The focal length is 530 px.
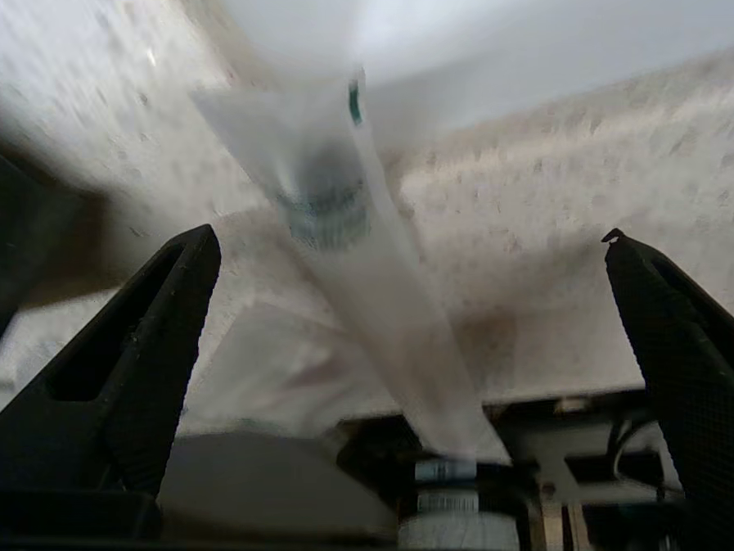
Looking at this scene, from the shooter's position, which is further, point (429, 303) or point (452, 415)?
point (452, 415)

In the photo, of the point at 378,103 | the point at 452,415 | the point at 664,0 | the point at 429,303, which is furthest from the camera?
the point at 452,415

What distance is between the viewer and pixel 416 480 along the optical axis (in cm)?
33.1

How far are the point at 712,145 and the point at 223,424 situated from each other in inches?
8.45

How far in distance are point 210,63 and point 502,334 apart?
0.392 feet

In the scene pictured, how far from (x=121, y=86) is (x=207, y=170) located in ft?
0.08

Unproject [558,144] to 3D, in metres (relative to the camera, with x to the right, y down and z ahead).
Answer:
(0.042, -0.028, 0.116)

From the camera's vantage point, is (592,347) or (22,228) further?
(592,347)

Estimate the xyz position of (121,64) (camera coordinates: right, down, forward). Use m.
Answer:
(-0.051, -0.044, 0.111)

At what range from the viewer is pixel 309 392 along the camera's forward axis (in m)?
0.21

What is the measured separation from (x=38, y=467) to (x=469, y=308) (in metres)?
0.12

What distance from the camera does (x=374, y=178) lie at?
116mm

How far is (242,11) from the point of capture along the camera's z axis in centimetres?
10.4

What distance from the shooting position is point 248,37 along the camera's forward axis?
0.352 feet

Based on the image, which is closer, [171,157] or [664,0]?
[664,0]

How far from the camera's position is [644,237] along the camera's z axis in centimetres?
13.6

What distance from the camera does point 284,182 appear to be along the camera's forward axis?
0.11m

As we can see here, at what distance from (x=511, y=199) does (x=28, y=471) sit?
0.354 feet

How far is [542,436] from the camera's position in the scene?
0.30 metres

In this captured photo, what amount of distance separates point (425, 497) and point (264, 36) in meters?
0.29

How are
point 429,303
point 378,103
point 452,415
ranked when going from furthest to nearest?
point 452,415, point 429,303, point 378,103

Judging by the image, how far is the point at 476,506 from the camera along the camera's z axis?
0.32 meters

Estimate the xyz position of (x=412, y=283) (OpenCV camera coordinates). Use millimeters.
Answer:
(12, 2, 150)
